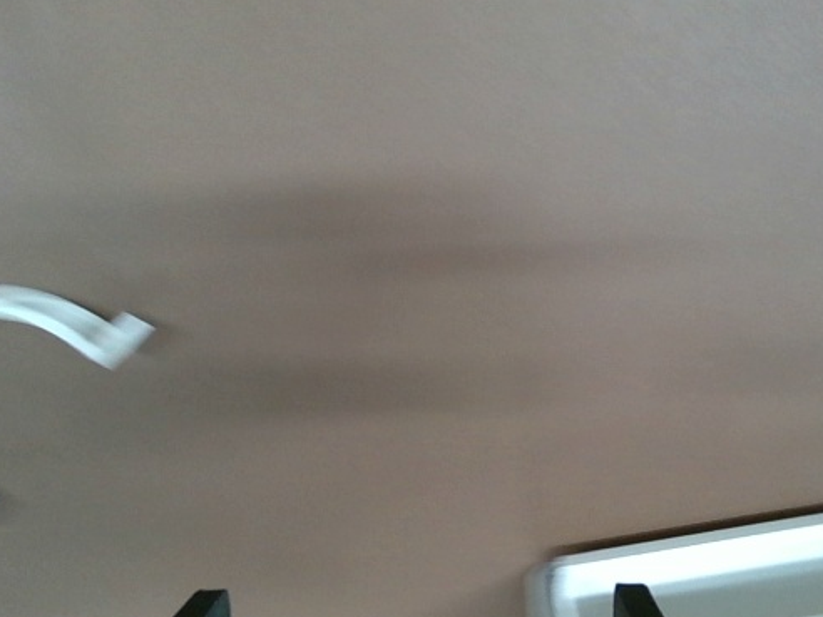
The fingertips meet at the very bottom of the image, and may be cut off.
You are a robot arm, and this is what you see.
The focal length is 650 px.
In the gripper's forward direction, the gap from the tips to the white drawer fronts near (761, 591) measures 23.9 cm.
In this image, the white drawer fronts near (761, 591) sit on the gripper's right.
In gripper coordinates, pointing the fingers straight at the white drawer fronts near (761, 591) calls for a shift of 19.9 cm right and 11.0 cm down.
